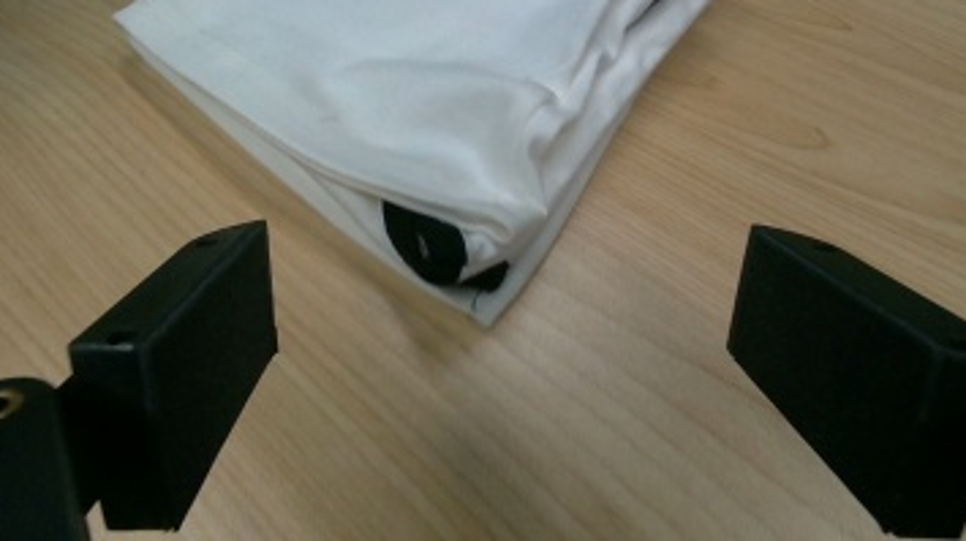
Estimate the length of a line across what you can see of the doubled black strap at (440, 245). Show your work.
Physical size ≈ 1.5 cm
Endpoints: (424, 279), (451, 225)
Apparent size = √((451 - 424)² + (279 - 225)²) = 60 px
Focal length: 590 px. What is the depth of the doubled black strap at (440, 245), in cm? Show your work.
Depth = focal length · physical size / apparent size = 590 · 1.5 / 60 = 14.8 cm
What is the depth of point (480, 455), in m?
0.143
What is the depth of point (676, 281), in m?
0.168
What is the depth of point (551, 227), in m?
0.173
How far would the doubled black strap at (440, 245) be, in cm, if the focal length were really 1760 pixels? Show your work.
Depth = focal length · physical size / apparent size = 1760 · 1.5 / 60 = 44.0 cm
